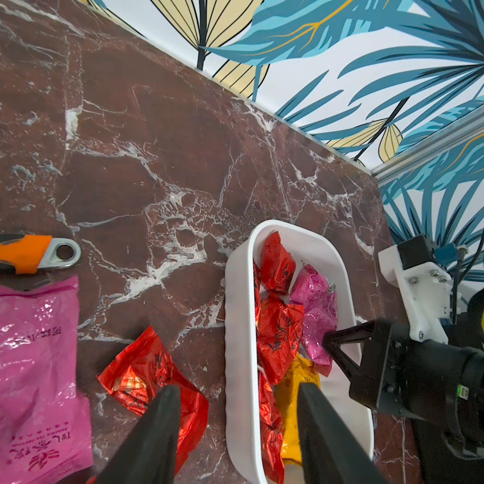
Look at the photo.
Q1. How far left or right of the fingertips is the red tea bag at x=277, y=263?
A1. Right 1.7 inches

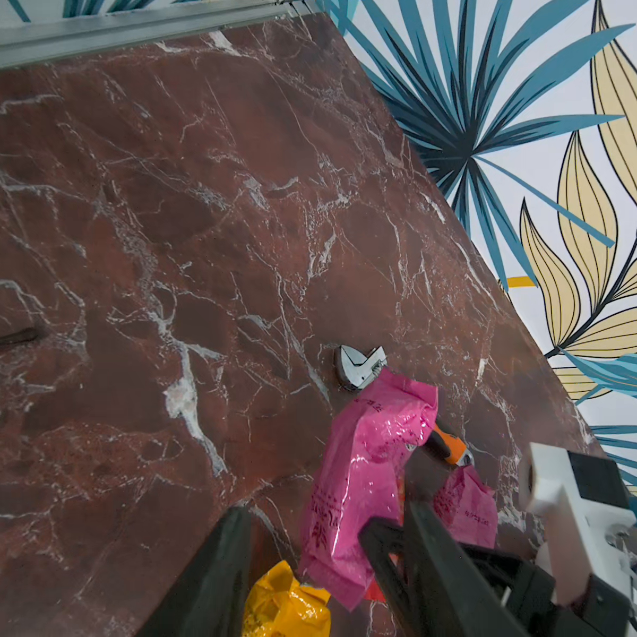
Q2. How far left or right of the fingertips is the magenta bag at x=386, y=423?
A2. Right 1.3 inches

